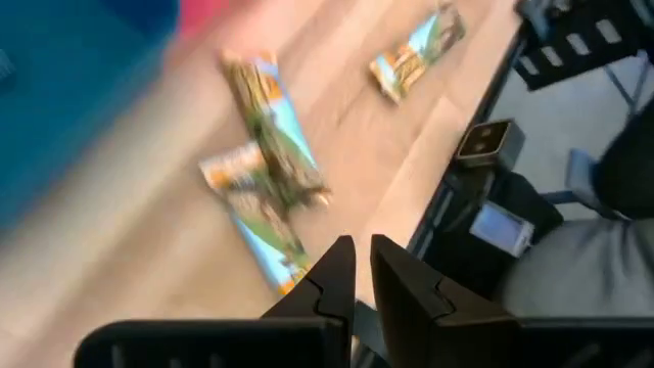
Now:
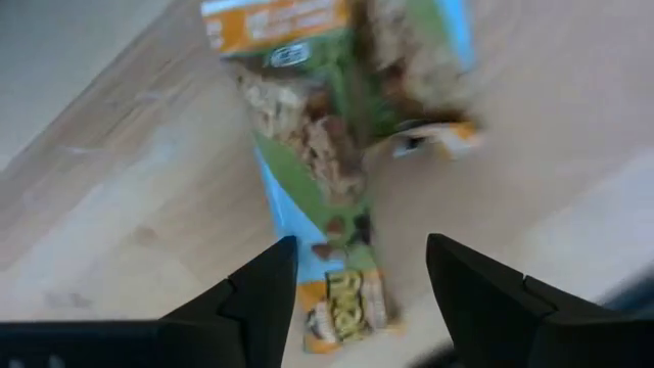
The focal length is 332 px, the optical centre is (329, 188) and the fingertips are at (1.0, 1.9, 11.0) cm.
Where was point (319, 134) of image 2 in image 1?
[268, 208]
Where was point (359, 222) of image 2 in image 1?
[297, 244]
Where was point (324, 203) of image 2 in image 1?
[280, 240]
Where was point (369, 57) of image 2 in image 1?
[280, 174]
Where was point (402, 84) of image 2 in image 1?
[296, 182]
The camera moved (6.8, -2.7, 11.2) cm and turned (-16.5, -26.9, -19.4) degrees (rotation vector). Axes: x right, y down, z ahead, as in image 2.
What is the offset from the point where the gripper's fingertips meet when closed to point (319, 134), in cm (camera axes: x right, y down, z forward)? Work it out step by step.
Match in image 1: (268, 208)
Lens distortion: small
Without the rotation = (268, 208) rotated by (16.5, 26.9, 19.4) degrees = (440, 115)
Parallax in x = 440 − 319 = 121 px
Pixels from centre = 440 − 329 = 111 px
Depth = (focal length × move right − pixels from centre × move ahead) / parallax = (332 × 6.8 − 111 × 11.2) / 121 = (2257.6 − 1243.2) / 121 = 1014.4 / 121 = 8.4 cm
Right of the camera = (x − centre x) × depth / focal length = (319 − 329) × 8.4 / 332 = -0.3 cm
Down from the camera = (y − centre y) × depth / focal length = (134 − 188) × 8.4 / 332 = -1.4 cm
Offset = (right, down, depth) − fingertips = (-0.3, -1.4, 8.4) − (1.0, 1.9, 11.0) = (-1.3, -3.3, -2.6) cm
If I closed now, would that point be between the fingertips? no
